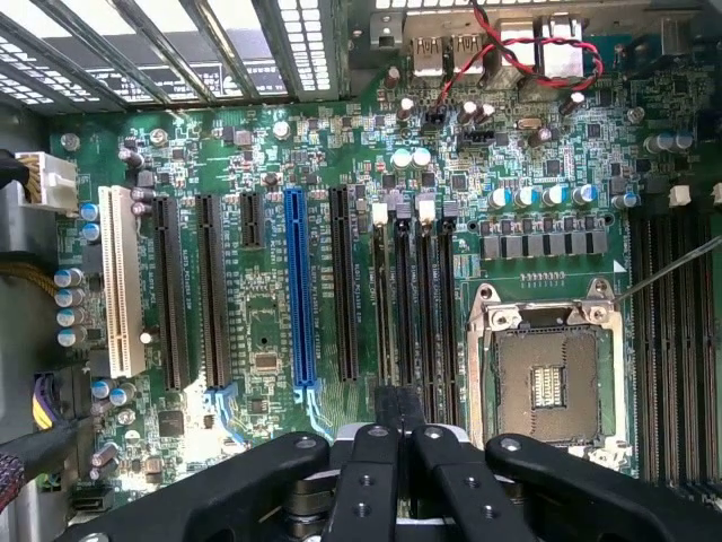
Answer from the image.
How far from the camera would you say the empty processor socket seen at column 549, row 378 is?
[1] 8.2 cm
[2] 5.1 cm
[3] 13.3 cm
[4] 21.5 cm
4
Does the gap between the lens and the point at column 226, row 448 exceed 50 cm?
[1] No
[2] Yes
1
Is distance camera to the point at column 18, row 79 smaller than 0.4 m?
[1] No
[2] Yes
2
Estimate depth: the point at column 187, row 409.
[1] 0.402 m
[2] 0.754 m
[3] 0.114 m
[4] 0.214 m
4
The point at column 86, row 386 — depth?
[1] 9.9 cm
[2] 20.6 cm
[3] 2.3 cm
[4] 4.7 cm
2
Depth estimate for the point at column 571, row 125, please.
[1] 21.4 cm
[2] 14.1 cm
1
